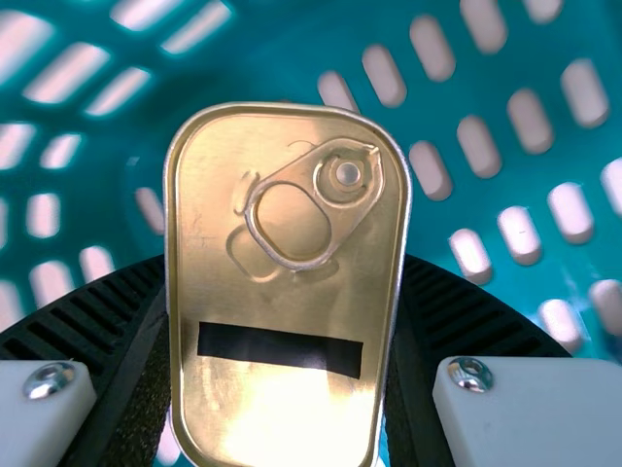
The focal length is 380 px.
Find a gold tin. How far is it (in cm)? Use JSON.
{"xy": [282, 297], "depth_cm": 9.5}
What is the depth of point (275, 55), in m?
0.141
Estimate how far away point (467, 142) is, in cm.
13.5
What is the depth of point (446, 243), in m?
0.142
